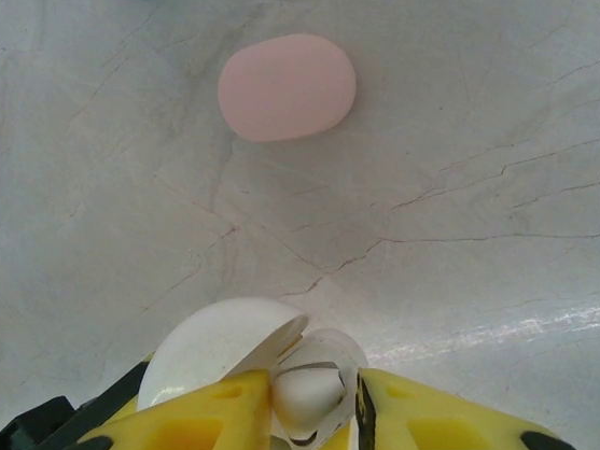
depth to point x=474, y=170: 177 millimetres
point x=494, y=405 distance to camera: 200 millimetres
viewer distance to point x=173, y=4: 213 millimetres
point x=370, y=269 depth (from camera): 208 millimetres
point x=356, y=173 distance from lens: 198 millimetres
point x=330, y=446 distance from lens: 101 millimetres
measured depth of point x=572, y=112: 157 millimetres
